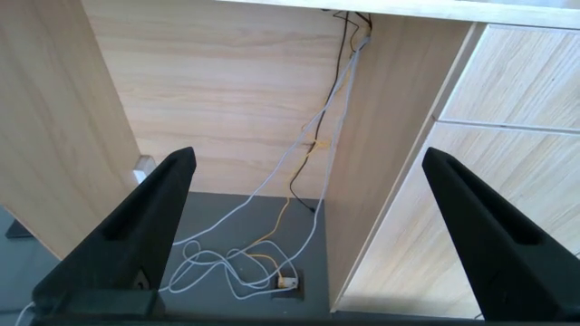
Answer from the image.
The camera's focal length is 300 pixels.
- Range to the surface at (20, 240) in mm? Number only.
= 1117
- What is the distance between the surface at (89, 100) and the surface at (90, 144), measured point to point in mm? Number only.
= 121
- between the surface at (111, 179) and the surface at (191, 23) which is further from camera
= surface at (111, 179)
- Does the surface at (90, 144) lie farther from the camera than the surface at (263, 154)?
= Nope
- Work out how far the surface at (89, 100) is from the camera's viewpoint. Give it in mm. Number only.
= 838
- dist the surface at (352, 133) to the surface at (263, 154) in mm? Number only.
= 401
